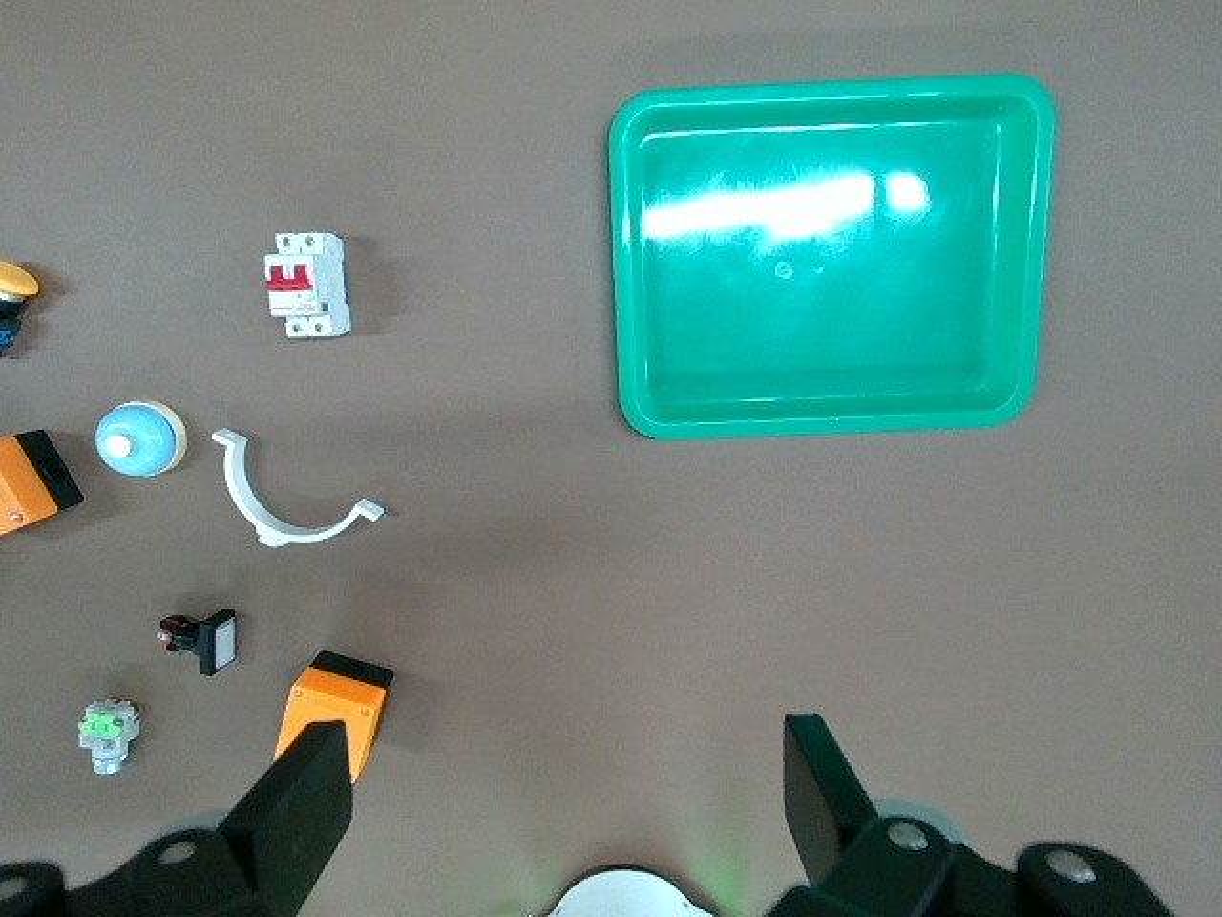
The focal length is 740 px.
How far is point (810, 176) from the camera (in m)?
0.579
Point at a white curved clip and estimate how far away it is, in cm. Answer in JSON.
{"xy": [273, 530], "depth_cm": 62.9}
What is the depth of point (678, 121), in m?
0.560
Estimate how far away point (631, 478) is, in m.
0.636
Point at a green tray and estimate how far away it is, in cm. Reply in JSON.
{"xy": [829, 243], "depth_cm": 59.0}
